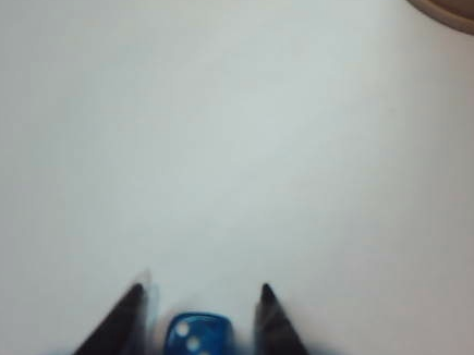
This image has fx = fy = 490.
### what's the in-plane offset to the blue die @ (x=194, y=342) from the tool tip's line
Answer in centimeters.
Left: 0.1 cm / down: 0.8 cm.

